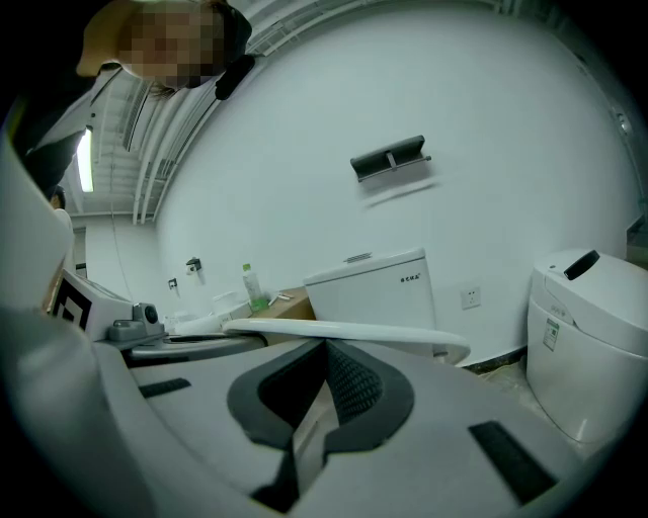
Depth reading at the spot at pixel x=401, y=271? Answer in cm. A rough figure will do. 35 centimeters
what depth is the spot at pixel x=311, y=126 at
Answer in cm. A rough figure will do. 65 centimeters
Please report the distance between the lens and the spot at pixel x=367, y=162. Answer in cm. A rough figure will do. 52 centimeters
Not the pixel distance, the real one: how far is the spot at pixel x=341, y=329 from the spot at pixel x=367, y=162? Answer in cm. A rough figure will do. 61 centimeters
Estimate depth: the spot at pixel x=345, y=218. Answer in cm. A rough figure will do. 64 centimeters
